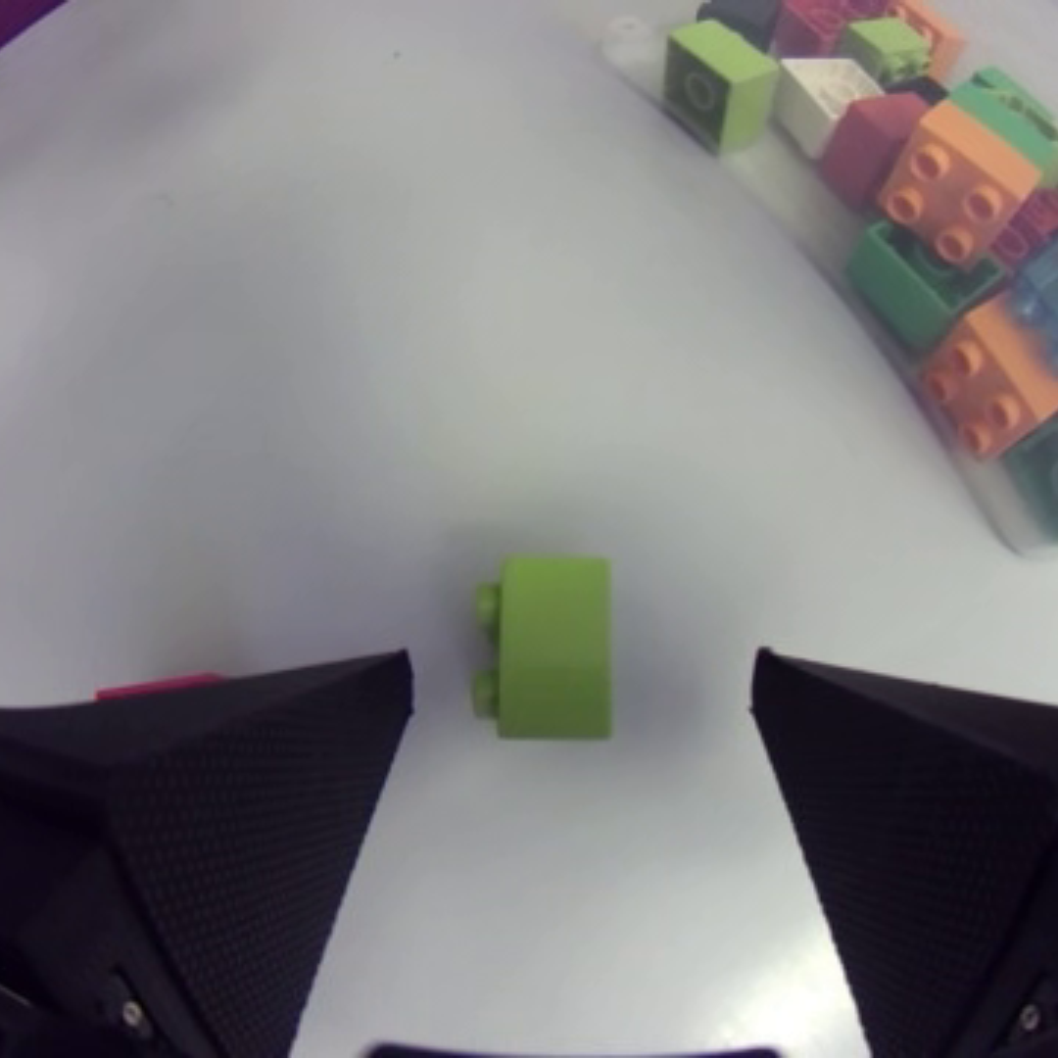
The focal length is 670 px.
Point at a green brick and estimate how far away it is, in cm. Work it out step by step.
Pixel: (553, 648)
Endpoints: (542, 556), (542, 739)
Size in pixels = 739 - 556 = 183 px
Actual size ≈ 3.1 cm
Depth = focal length * actual size / size in pixels = 670 * 3.1 / 183 = 11.3 cm
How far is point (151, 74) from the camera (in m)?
0.211
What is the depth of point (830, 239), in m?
0.178
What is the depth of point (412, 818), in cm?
12.7
